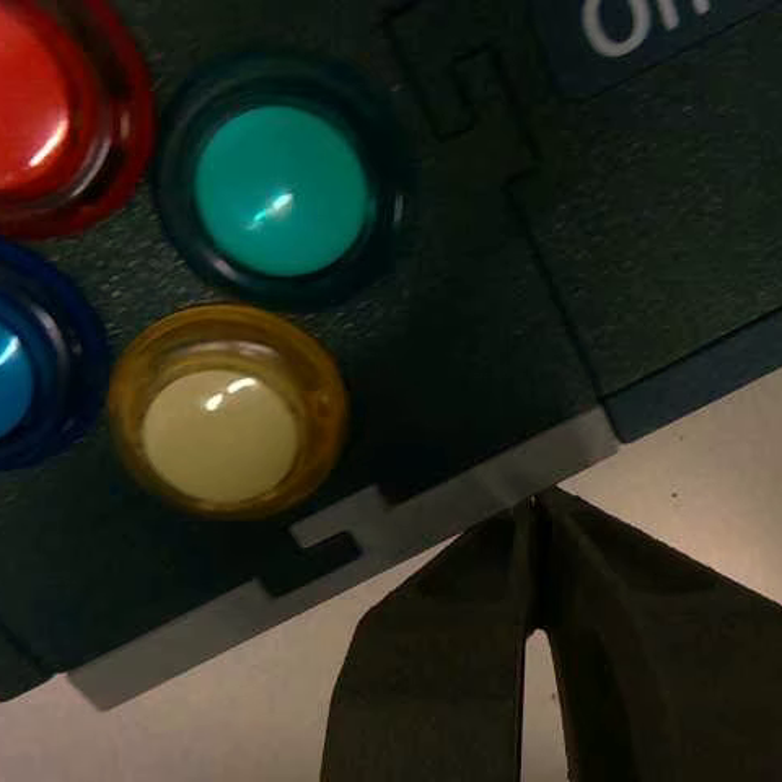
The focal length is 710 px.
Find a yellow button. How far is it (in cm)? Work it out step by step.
Position in the image: (225, 391)
Edges: (109, 411), (346, 411)
Size in pixels = 346 - 109 = 237 px
Actual size ~ 3.3 cm
Distance from the camera = focal length * actual size / size in pixels = 710 * 3.3 / 237 = 9.9 cm
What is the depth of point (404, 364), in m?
0.107
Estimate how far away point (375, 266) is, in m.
0.100
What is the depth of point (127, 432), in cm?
9.9
